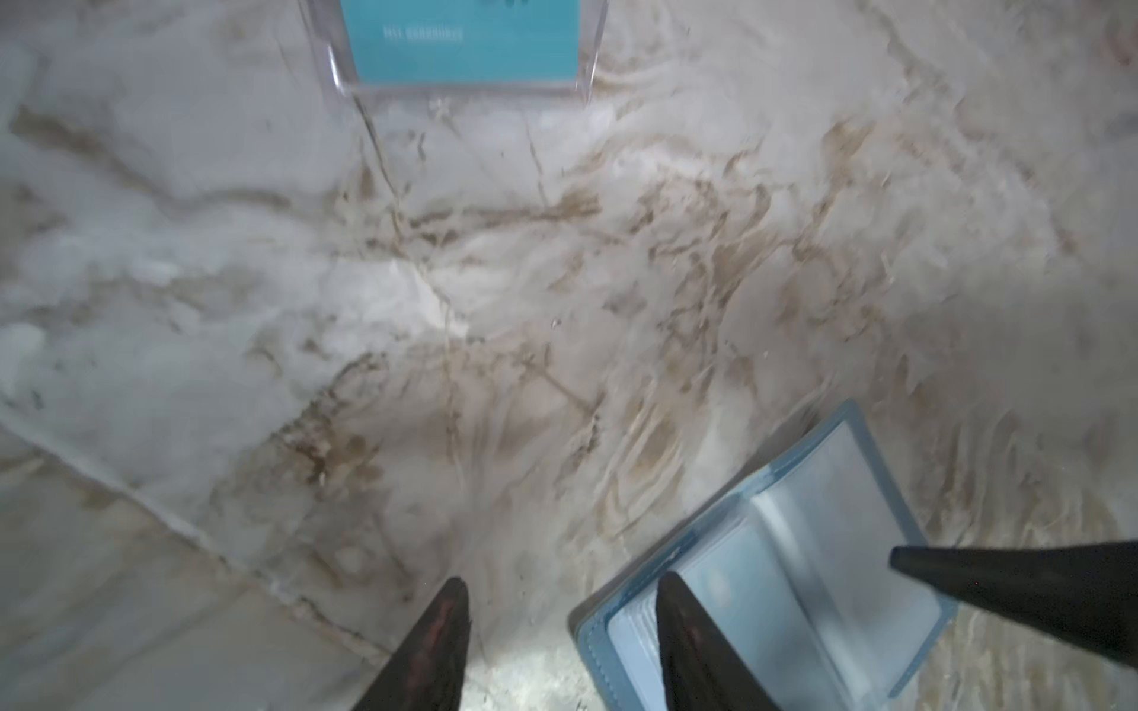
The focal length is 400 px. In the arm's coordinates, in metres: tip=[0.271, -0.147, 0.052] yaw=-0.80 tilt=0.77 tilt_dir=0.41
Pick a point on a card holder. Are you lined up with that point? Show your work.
Card holder: pixel (795, 541)
Going straight down, the gripper lands at: (514, 568)
Error right in the picture: about 0.115 m
Error up in the picture: about 0.004 m
Picture right, in the arm's axes = (cos(yaw), sin(yaw)) = (cos(-0.80), sin(-0.80)) = (0.697, -0.717)
Picture up, in the arm's axes = (-sin(yaw), cos(yaw)) = (0.717, 0.697)
Move = error right * picture right + error up * picture up = 0.115 * (0.697, -0.717) + 0.004 * (0.717, 0.697) = (0.083, -0.080) m
Goal = tip + move = (0.271, -0.147) + (0.083, -0.080) = (0.354, -0.227) m
Distance to move = sqrt(0.083^2 + (-0.080)^2) = 0.115 m
Lined up (within 0.02 m)? 0.115 >= 0.02, so no
